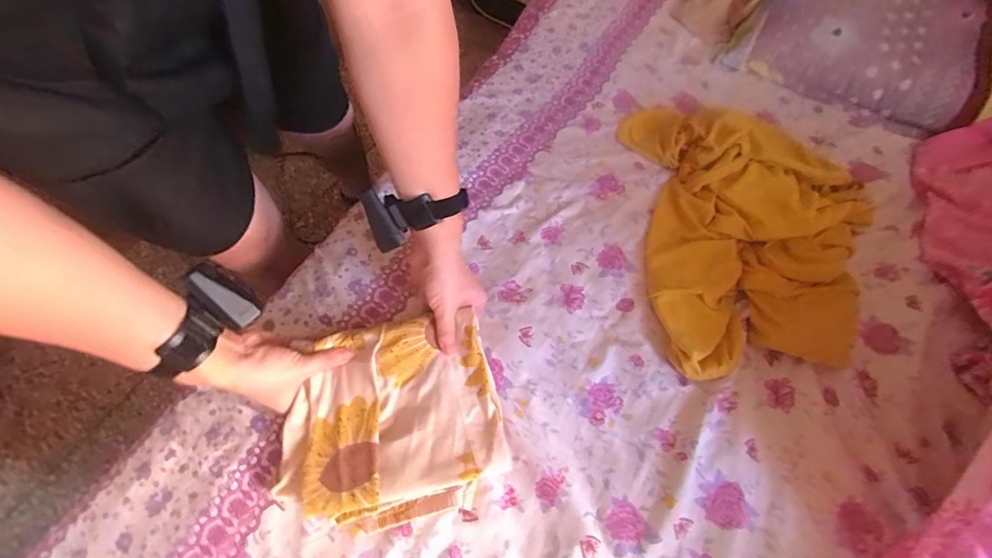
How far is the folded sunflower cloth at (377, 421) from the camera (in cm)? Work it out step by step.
Edges: (281, 448), (509, 448)
Real size ≈ 25.5 cm
Apparent size = 509 - 281 = 228 px
Focal length ≈ 440 px
Depth = focal length * real size / apparent size = 440 * 25.5 / 228 = 49.2 cm
